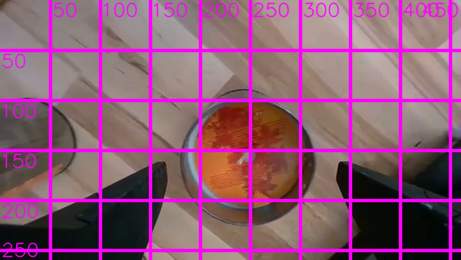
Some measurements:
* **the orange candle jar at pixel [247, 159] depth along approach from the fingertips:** 0.037 metres
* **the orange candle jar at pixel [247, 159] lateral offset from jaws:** 0.003 metres to the left
